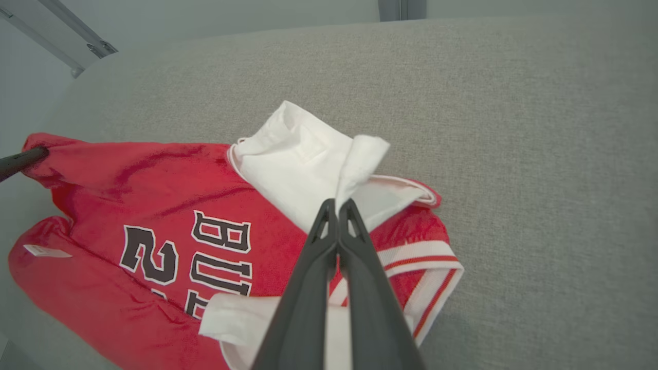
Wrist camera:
In this photo, of the spot at (206,256) and the spot at (223,19), the one closer to the camera is the spot at (206,256).
From the lens, the spot at (535,162) is about 18.4 centimetres away.
A string stretched from the spot at (206,256) to the spot at (201,137) would measure 14.2 centimetres.
Relative to the camera, the spot at (496,131) sits at a depth of 20.0 centimetres.
From the lens, the spot at (201,137) is about 28.7 centimetres away.
